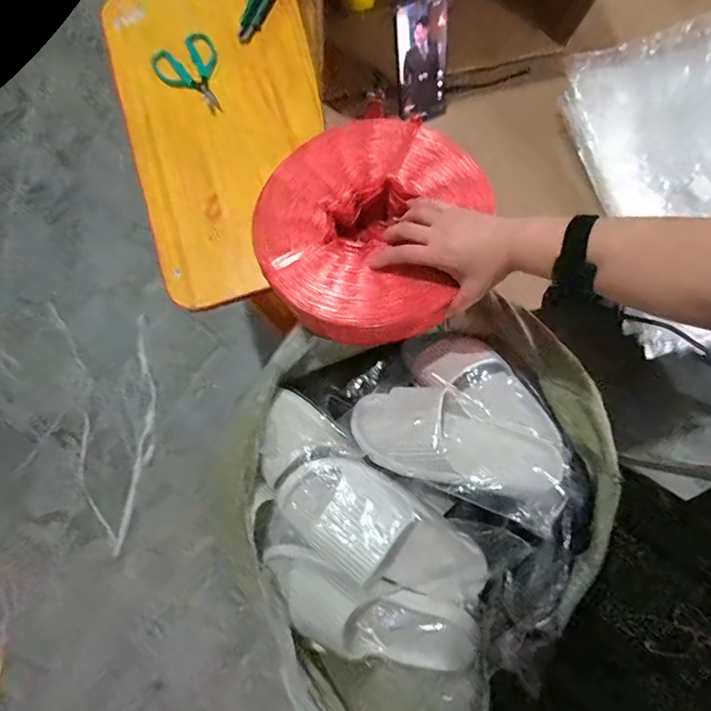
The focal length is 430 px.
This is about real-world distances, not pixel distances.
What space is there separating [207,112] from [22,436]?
117.7cm

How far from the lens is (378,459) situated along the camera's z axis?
0.54 metres

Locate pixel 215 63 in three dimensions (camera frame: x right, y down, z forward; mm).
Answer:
(-233, -485, 716)

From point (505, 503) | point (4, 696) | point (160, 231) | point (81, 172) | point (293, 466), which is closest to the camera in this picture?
point (505, 503)

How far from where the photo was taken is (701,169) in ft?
2.15

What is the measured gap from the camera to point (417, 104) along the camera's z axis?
64.6cm

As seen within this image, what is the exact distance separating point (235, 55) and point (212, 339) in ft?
2.63

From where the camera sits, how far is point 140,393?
1297mm

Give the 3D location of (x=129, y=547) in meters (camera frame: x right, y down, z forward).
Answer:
(-0.628, 0.533, 1.198)

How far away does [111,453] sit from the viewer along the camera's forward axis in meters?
1.26

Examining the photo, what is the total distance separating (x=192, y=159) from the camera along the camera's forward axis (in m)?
0.68

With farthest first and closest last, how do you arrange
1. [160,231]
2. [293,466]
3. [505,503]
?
[160,231]
[293,466]
[505,503]

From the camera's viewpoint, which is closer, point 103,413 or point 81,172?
point 103,413

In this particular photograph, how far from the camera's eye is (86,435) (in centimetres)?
126.3

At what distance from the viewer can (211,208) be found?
2.200ft

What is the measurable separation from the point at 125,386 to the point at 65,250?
1.586 ft

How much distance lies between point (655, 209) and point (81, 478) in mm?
1483

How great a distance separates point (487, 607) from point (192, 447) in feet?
3.36

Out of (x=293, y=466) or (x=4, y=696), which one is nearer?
(x=293, y=466)

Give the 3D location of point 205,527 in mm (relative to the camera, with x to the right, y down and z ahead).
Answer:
(-442, 506, 1272)

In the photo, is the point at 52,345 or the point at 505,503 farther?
the point at 52,345

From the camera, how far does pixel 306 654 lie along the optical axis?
55.9 cm

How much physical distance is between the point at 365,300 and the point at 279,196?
17.0 cm
